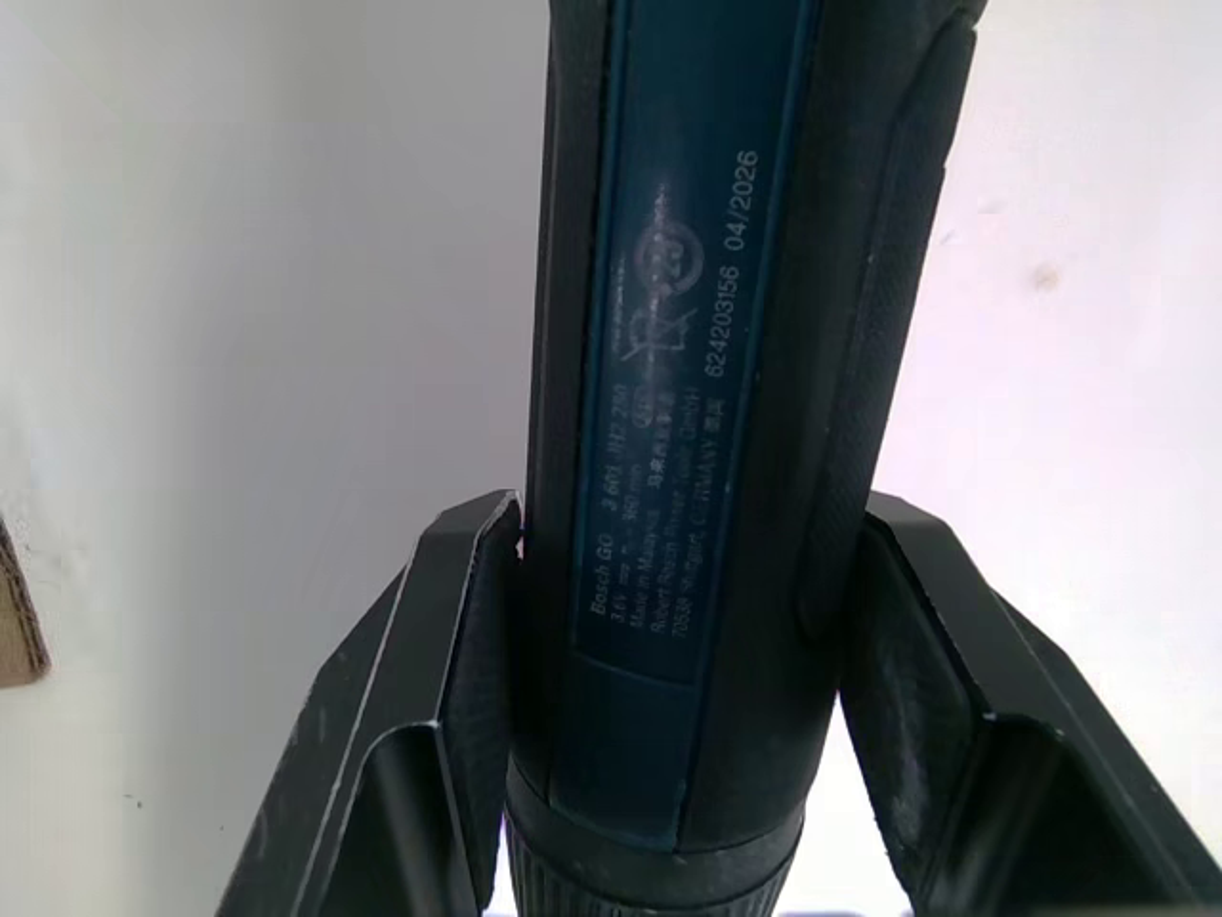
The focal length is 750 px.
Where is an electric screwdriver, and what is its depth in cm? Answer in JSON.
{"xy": [745, 151], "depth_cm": 5.9}
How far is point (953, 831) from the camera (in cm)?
6.2
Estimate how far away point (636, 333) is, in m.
0.065
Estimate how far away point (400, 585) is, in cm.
7.2
